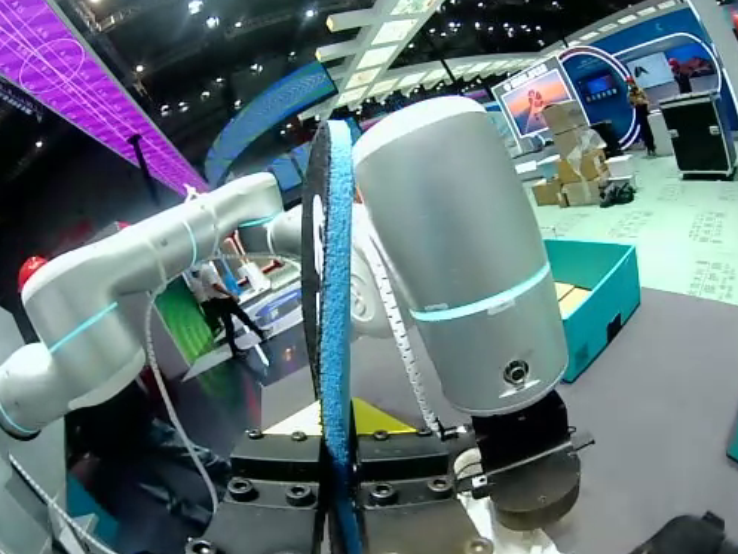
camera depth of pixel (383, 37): 6.3 m.
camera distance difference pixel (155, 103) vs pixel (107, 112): 1.1 m.
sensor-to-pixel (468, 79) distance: 7.6 m.
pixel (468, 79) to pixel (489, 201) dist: 9.9 m.
